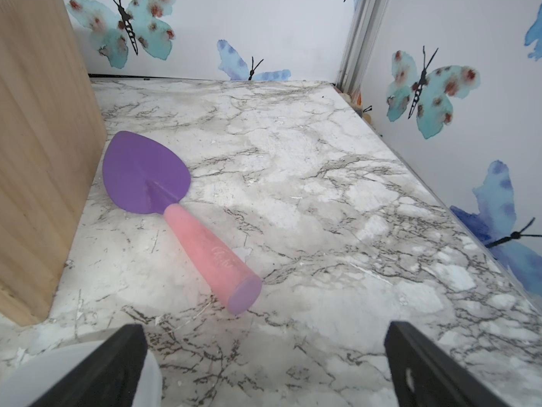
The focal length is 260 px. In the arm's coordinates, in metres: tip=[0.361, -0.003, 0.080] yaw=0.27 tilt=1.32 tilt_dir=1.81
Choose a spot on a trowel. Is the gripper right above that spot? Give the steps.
Trowel: pixel (143, 172)
Where the gripper would land: (245, 396)
Gap right in the picture ≈ -0.107 m
Gap up in the picture ≈ 0.160 m
Picture right, in the arm's axes = (cos(yaw), sin(yaw)) = (cos(0.27), sin(0.27)) = (0.964, 0.267)
Picture up, in the arm's axes = (-sin(yaw), cos(yaw)) = (-0.267, 0.964)
Move = gap right × picture right + gap up × picture up = -0.107 × (0.964, 0.267) + 0.160 × (-0.267, 0.964) = (-0.146, 0.126) m
Target = tip + move = (0.361, -0.003) + (-0.146, 0.126) = (0.215, 0.123) m
Distance to move = √((-0.146)² + 0.126²) = 0.193 m
Lined up (within 0.02 m)? 0.193 ≥ 0.02, so no
